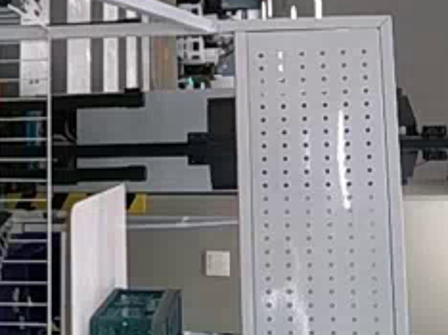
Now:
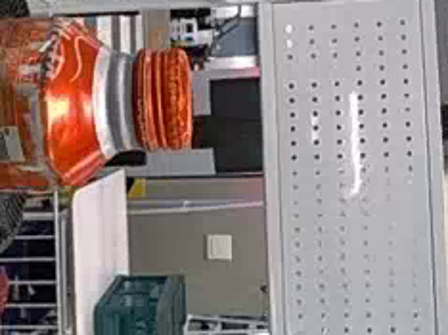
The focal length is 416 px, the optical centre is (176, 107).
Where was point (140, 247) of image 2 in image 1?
[138, 261]
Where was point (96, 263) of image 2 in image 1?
[94, 275]
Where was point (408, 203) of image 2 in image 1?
[369, 216]
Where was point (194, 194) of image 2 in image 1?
[193, 210]
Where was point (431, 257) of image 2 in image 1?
[391, 266]
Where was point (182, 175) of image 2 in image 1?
[182, 191]
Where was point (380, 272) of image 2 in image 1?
[343, 279]
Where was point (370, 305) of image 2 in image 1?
[334, 309]
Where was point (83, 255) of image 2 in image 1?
[80, 266]
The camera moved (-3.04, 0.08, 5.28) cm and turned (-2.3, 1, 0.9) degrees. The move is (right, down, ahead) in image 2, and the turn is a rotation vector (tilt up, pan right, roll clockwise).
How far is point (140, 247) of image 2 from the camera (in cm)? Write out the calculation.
Same point in image 1: (138, 261)
Lens distortion: small
Without the rotation = (138, 261) rotated by (2.3, -1, -0.9) degrees = (134, 243)
Disparity in x = 134 − 140 = -6 px, too small to triangulate
Estimated depth ≈ 212.2 cm
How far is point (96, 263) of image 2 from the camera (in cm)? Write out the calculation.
Same point in image 1: (94, 275)
Lens distortion: small
Without the rotation = (94, 275) rotated by (2.3, -1, -0.9) degrees = (90, 258)
Disparity in x = 90 − 96 = -6 px, too small to triangulate
Estimated depth ≈ 131.3 cm
